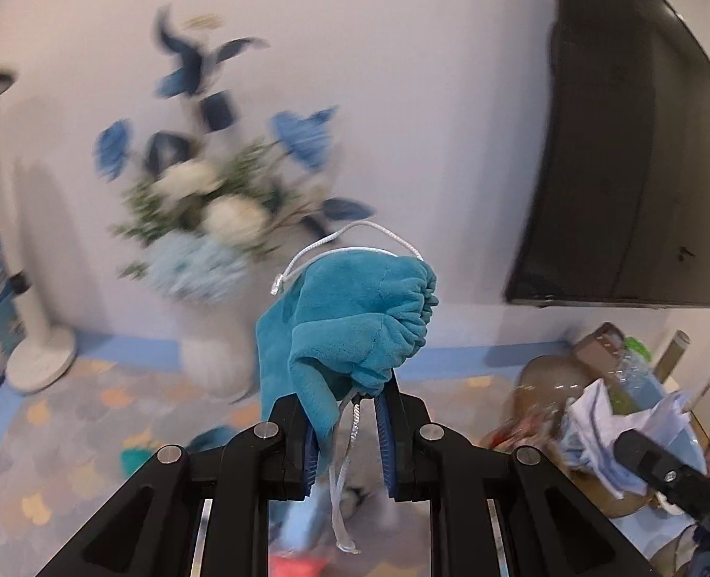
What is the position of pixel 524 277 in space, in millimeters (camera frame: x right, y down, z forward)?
(192, -13, 328)

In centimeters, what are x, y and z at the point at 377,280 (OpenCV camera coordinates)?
(0.7, -0.2, 9.9)

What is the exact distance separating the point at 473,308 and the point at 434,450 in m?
0.442

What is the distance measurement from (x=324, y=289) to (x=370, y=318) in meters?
0.018

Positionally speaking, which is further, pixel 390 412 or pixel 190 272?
pixel 190 272

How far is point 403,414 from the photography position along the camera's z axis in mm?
84

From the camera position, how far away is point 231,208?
252 millimetres

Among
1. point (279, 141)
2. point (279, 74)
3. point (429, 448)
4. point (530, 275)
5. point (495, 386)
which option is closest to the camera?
point (429, 448)

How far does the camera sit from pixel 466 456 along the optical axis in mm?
66

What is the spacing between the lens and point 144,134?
28.7 cm

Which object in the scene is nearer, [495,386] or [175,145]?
[175,145]

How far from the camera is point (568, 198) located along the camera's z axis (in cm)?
28.6

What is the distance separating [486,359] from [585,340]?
0.236 meters

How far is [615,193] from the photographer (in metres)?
0.286

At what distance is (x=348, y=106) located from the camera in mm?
313

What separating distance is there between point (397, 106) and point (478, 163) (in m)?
0.126

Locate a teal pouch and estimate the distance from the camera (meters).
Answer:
[351,316], 0.095 meters

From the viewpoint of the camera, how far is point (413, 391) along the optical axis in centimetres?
42.1
